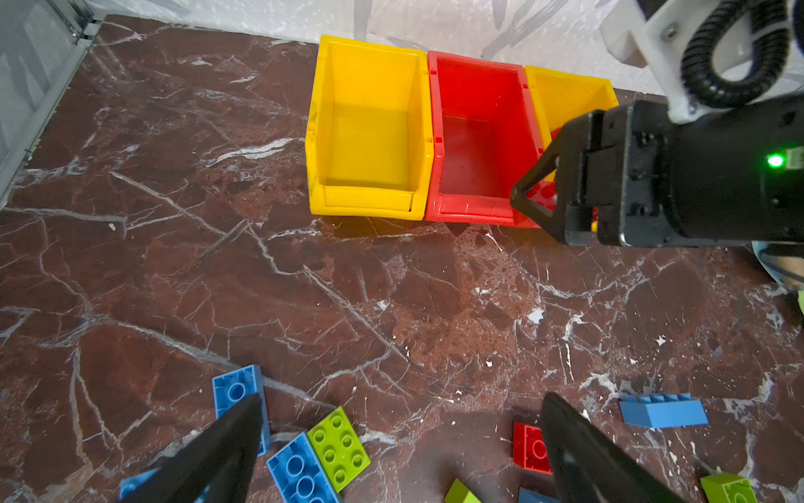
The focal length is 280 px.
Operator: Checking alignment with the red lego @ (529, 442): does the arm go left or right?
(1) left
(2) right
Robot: (2) right
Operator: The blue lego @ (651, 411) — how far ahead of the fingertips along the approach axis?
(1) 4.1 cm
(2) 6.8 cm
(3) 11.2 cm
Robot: (3) 11.2 cm
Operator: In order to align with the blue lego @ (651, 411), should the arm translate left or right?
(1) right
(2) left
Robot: (1) right
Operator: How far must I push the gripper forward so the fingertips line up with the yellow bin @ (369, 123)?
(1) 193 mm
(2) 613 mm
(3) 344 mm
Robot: (3) 344 mm
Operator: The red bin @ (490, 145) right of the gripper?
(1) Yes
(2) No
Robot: (1) Yes
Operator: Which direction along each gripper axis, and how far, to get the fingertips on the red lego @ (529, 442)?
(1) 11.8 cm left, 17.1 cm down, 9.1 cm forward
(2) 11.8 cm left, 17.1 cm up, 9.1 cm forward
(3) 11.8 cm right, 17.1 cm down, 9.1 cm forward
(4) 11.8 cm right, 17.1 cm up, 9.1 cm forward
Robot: (3) 11.8 cm right, 17.1 cm down, 9.1 cm forward
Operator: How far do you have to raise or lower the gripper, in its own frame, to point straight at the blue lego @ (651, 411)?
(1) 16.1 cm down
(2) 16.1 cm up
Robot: (1) 16.1 cm down
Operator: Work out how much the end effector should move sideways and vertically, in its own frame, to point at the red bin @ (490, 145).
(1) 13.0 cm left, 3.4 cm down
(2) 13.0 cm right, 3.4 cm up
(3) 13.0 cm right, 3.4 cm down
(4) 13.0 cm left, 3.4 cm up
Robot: (2) 13.0 cm right, 3.4 cm up
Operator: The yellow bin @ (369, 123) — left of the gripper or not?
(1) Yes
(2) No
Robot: (1) Yes
